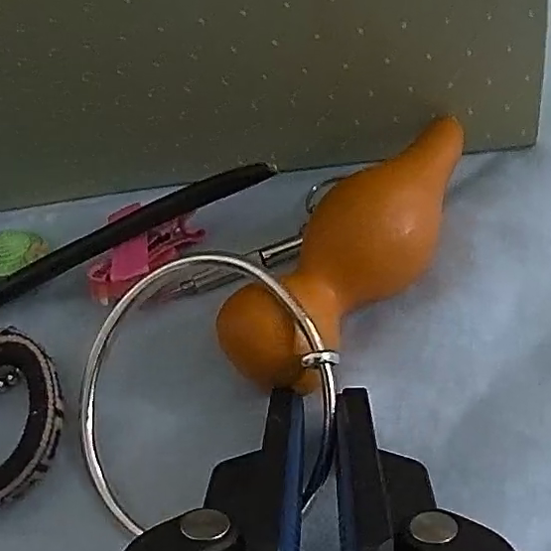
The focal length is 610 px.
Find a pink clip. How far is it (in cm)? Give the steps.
Location: (161, 243)
Endpoints: (89, 293), (187, 223)
Size in the image = sqrt((187 - 89)^2 + (293 - 223)^2) = 120 px
Physical size: about 3.3 cm
Distance = focal length * physical size / size in the image = 610 * 3.3 / 120 = 16.8 cm
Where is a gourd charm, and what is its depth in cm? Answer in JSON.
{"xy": [370, 238], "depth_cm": 13.1}
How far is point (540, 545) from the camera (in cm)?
10.2
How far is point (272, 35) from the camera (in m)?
0.140
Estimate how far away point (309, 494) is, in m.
0.112
